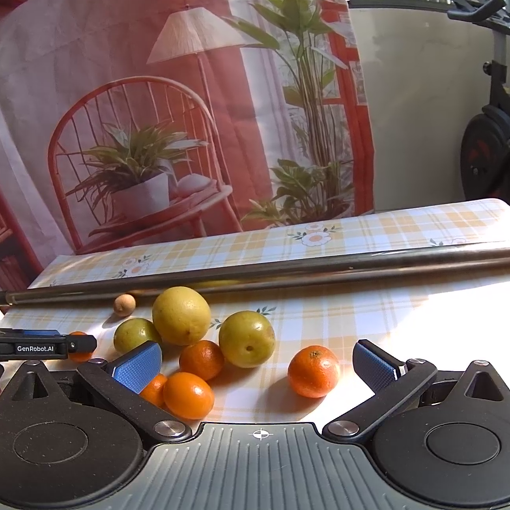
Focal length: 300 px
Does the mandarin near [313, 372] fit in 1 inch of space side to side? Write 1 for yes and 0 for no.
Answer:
0
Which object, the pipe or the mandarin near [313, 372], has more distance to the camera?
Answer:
The pipe.
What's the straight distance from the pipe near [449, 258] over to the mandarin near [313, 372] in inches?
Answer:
7.3 inches.
